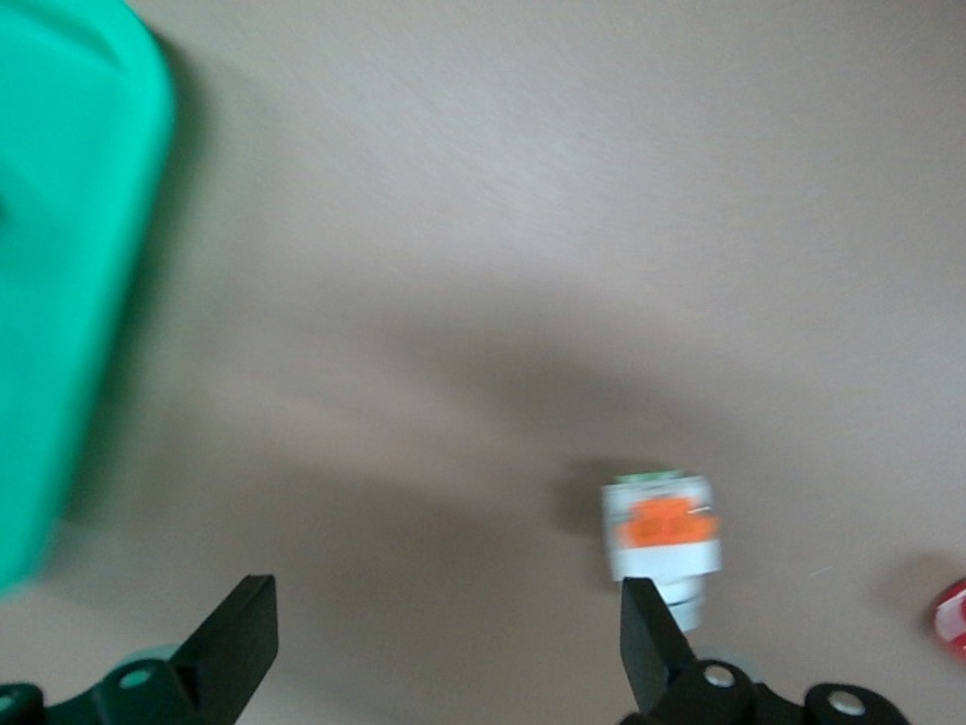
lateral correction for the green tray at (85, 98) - Left by 6.1 inches
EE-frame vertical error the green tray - Up by 6.5 inches
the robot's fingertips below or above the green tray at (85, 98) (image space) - Below
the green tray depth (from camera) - 9.3 inches
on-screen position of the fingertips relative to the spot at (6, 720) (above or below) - Above
